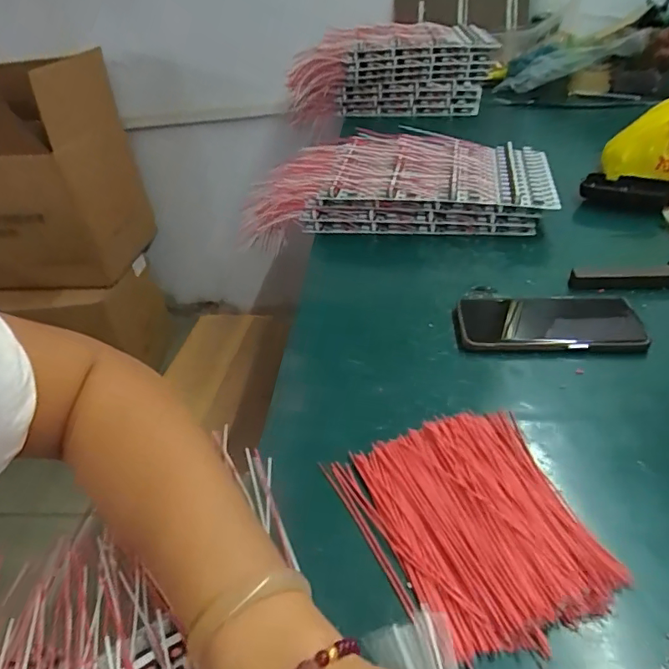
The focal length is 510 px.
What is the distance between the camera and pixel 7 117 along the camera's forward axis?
1.09 metres

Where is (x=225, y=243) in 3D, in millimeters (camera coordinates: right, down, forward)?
(-332, -276, 1563)

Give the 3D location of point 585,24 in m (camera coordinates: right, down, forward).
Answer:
(0.485, -0.599, 0.992)

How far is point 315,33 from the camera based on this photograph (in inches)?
33.18

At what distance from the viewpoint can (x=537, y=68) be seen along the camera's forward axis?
94.7 cm

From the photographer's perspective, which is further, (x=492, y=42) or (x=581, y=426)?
(x=492, y=42)

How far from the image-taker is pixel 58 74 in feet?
3.88

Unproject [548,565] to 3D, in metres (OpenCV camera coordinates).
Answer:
(0.124, 0.134, 0.297)

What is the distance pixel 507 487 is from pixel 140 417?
23.6 centimetres

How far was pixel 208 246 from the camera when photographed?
1585 millimetres

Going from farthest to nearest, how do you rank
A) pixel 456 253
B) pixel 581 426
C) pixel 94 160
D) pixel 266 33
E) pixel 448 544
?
pixel 94 160
pixel 266 33
pixel 456 253
pixel 581 426
pixel 448 544

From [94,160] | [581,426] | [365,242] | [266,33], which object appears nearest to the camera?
[581,426]

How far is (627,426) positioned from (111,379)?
0.37 metres

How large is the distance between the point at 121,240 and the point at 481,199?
113.1 cm

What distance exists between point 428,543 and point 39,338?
26.4 centimetres

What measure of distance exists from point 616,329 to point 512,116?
62.8 cm

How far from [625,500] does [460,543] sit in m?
0.12

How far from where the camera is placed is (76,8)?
1.15 meters

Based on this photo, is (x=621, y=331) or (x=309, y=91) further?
(x=309, y=91)

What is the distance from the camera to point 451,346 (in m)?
0.48

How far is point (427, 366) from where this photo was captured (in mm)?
456

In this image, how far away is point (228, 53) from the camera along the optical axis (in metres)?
0.99

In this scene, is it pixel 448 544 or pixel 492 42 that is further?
pixel 492 42
